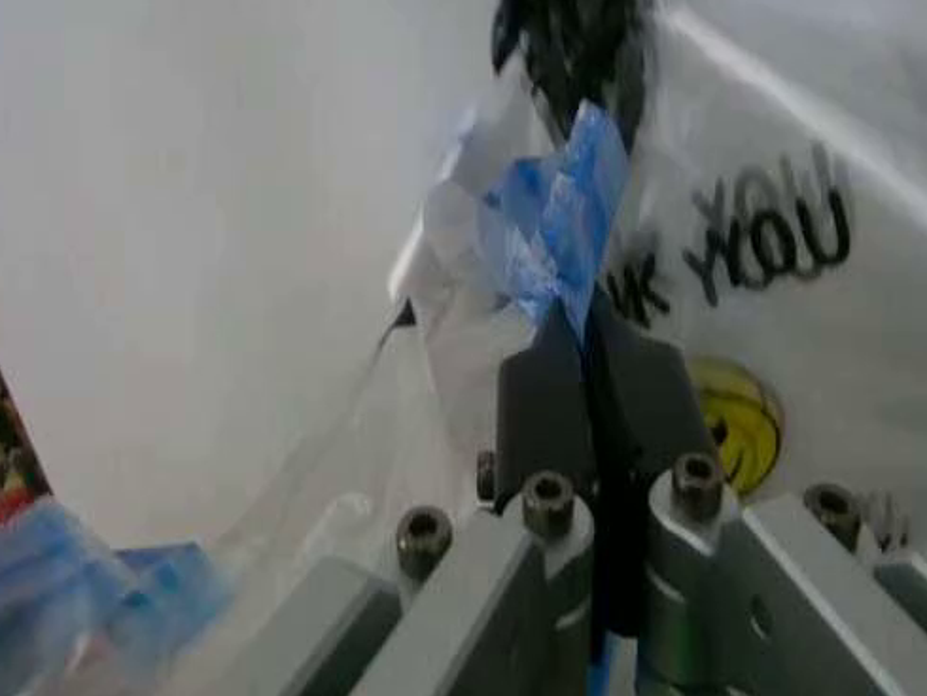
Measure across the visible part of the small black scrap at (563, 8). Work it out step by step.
True span ≈ 8.4 cm
Edge pixels: (499, 6), (646, 11)
Apparent span = √((646 - 499)² + (11 - 6)²) = 147 px
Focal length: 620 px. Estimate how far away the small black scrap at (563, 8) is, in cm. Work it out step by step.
Depth = focal length · true span / apparent span = 620 · 8.4 / 147 = 35.4 cm
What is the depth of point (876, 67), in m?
0.31
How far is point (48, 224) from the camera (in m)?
0.63
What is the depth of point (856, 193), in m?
0.29
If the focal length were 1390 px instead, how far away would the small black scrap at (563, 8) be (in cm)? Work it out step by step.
Depth = focal length · true span / apparent span = 1390 · 8.4 / 147 = 79.4 cm
